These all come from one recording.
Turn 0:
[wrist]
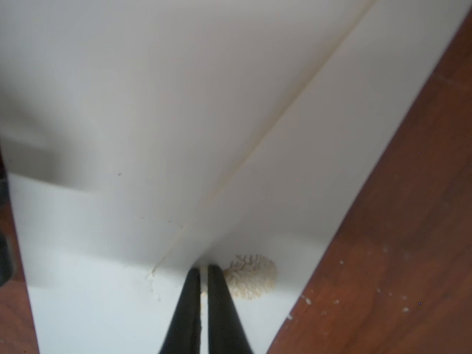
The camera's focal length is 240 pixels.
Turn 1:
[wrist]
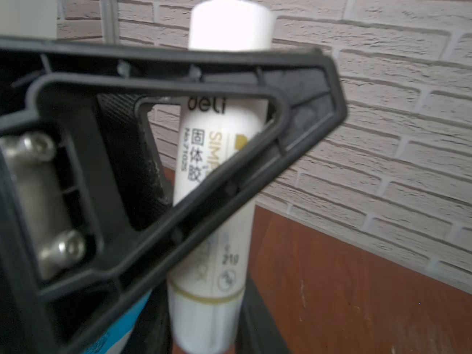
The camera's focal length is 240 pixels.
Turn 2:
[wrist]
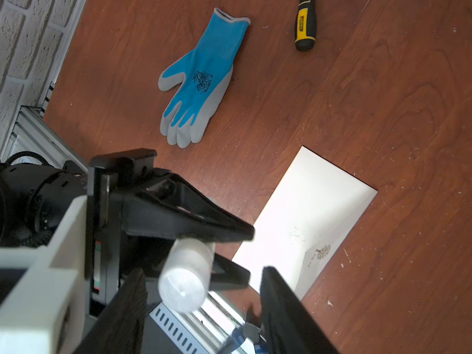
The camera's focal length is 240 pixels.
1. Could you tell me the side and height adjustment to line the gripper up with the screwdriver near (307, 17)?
14.9 cm right, then 8.0 cm up
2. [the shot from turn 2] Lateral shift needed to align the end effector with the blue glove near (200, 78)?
0.1 cm right
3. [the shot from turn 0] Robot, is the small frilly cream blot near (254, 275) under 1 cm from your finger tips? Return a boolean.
false
